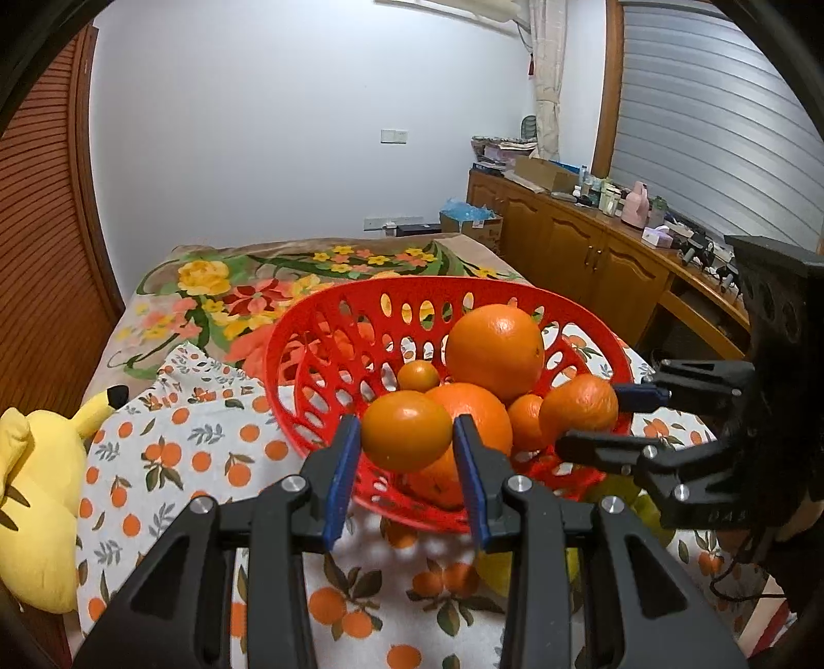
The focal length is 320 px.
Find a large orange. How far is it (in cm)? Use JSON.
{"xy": [495, 350], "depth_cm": 21.6}
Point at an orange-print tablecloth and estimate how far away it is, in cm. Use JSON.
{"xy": [170, 463], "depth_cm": 20.0}
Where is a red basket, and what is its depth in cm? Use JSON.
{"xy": [309, 407], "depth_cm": 19.4}
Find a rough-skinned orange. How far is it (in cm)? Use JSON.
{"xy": [580, 402], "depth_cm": 13.8}
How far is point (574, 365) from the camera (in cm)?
23.5
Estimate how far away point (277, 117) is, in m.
1.350
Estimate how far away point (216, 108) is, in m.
1.151
